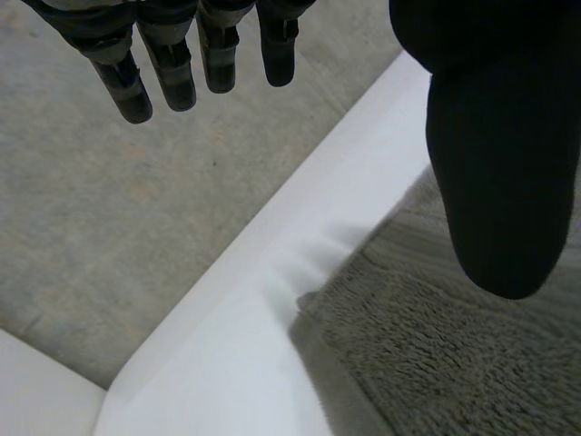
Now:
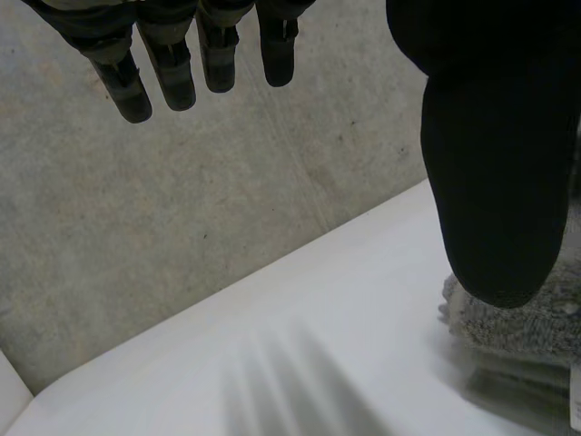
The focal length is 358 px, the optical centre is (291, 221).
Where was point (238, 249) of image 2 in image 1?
[256, 166]
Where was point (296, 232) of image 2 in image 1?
[311, 125]
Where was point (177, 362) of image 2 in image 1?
[244, 295]
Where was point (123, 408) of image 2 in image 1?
[207, 360]
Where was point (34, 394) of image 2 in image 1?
[105, 388]
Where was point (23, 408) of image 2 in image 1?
[101, 403]
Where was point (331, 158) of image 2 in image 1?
[321, 25]
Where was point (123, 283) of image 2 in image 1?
[147, 246]
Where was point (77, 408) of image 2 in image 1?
[156, 381]
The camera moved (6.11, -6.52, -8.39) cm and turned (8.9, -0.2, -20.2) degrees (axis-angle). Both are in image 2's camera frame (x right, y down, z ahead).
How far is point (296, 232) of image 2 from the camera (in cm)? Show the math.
Match in image 1: (311, 125)
Lens distortion: small
With the camera's turn undone = (311, 125) rotated by (-8.9, 0.2, 20.2) degrees = (333, 194)
Parallax in y = 194 - 232 = -38 px
Pixels from centre = 194 - 221 = -27 px
Depth = (focal length * move down - pixels from centre * move ahead) / parallax = (358 * (-6.52) - (-27) * (-8.39)) / (-38) = (-2334.16 - 226.53) / (-38) = -2560.69 / (-38) = 67.4 cm
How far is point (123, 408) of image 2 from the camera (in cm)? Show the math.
Match in image 1: (207, 360)
Lens distortion: small
With the camera's turn undone = (207, 360) rotated by (-8.9, 0.2, 20.2) degrees = (147, 386)
Parallax in x = 147 - 123 = 24 px
Pixels from centre = 147 - 291 = -144 px
Depth = (focal length * move right - pixels from centre * move ahead) / parallax = (358 * 6.11 - (-144) * (-8.39)) / 24 = (2187.38 - 1208.16) / 24 = 979.22 / 24 = 40.8 cm
